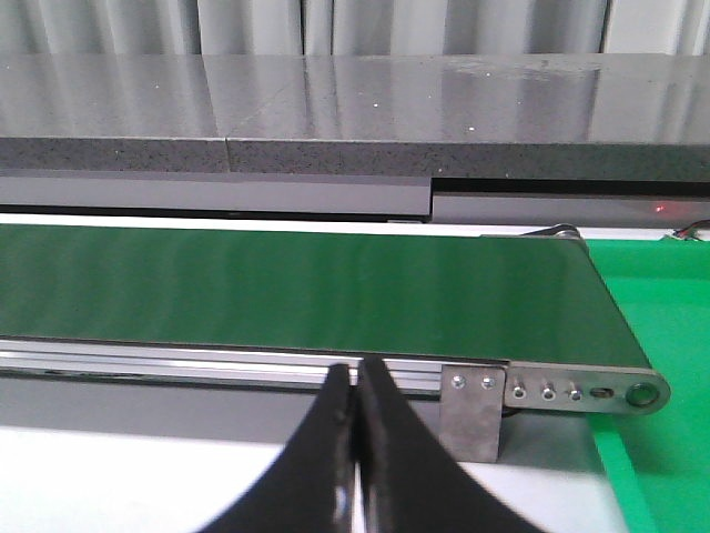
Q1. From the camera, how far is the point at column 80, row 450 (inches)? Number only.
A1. 13.0

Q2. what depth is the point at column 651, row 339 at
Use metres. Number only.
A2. 0.402

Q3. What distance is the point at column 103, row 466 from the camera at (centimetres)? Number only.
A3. 31.9

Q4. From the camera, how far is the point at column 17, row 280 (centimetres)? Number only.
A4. 37.6

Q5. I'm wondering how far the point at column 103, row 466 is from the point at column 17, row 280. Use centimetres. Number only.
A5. 14.8

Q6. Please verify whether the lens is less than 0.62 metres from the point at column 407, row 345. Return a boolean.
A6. true

